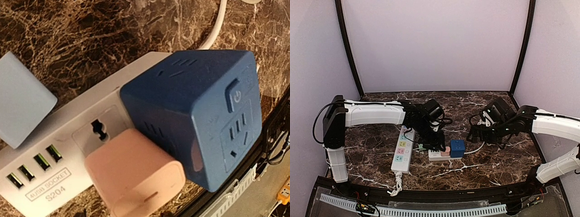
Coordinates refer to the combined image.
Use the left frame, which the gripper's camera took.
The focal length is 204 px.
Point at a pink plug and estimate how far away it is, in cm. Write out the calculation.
Position in the image: (135, 175)
Edges: (101, 198), (166, 152)
Size in the image = sqrt((166 - 101)^2 + (198 - 152)^2) = 80 px
Physical size ≈ 3.9 cm
Depth = focal length * physical size / size in the image = 204 * 3.9 / 80 = 9.9 cm
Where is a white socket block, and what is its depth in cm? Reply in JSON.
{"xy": [37, 177], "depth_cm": 11.5}
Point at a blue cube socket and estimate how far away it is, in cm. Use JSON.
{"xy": [197, 119], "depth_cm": 7.6}
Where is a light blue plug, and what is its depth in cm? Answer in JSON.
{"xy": [10, 98], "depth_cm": 10.1}
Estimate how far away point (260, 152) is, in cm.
33.6
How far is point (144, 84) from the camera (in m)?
0.11
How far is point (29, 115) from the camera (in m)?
0.11
